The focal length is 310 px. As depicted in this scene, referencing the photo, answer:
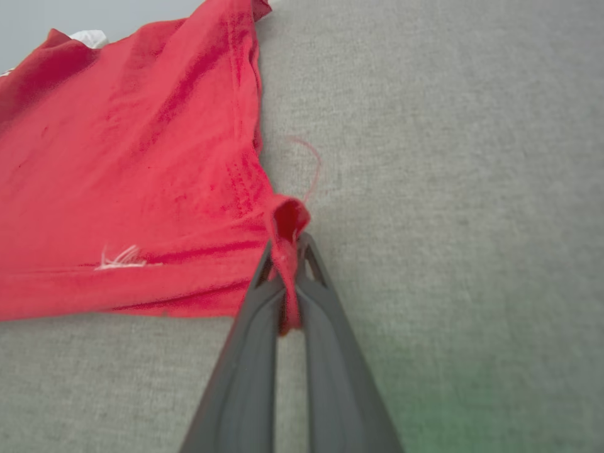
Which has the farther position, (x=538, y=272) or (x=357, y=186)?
(x=357, y=186)

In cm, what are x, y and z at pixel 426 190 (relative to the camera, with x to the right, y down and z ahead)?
(5.1, -1.5, 12.7)

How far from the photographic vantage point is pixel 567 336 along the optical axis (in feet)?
0.309

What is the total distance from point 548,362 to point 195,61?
0.736ft

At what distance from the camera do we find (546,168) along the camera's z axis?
12.2 centimetres

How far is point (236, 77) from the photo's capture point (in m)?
0.183

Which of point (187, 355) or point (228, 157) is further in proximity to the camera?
point (228, 157)

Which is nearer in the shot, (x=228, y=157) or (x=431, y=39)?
(x=228, y=157)

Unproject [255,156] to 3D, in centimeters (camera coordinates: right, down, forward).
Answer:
(-2.3, -3.4, 14.9)

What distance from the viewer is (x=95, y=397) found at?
0.112 meters

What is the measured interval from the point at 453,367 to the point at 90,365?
13.4 cm

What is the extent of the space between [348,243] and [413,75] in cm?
10.6

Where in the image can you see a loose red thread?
(319, 163)

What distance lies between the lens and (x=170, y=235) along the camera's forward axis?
140 mm

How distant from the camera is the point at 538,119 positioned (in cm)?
13.4

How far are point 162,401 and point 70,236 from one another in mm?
101

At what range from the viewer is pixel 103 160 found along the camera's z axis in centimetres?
17.4

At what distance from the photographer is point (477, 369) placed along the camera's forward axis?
95mm
